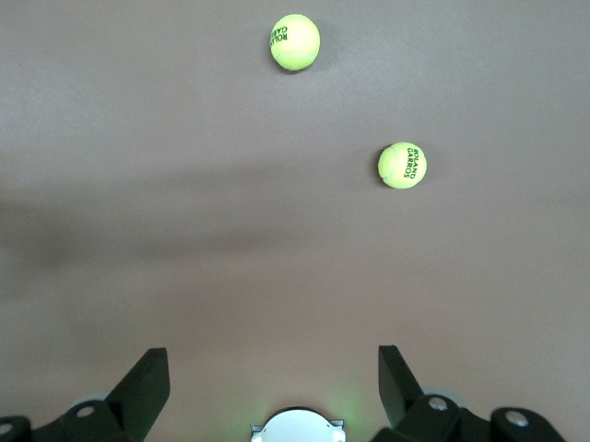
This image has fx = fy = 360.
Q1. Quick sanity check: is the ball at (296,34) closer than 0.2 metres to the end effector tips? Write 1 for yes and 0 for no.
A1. 0

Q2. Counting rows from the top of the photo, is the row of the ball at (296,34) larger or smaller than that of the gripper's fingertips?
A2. smaller

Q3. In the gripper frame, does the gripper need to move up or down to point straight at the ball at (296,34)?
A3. up

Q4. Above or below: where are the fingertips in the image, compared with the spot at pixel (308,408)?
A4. above

